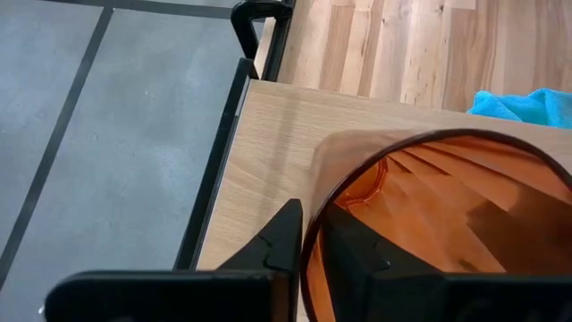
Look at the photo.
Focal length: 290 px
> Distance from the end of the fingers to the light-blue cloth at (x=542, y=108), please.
406 mm.
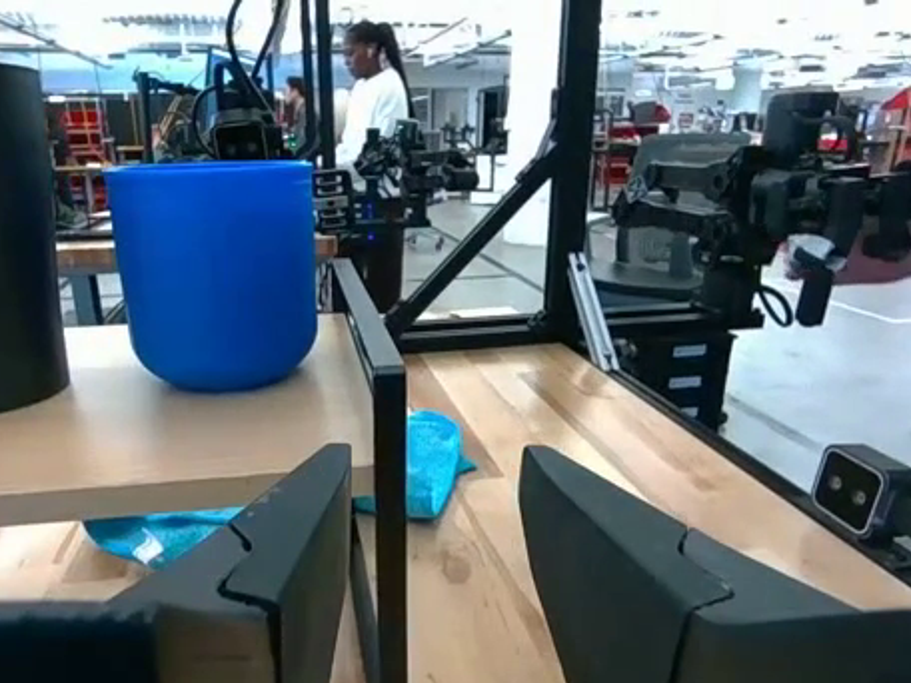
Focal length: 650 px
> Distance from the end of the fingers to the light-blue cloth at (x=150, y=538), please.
340 mm.
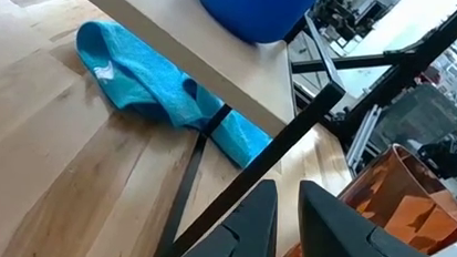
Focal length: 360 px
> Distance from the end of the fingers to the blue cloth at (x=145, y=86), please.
295 mm.
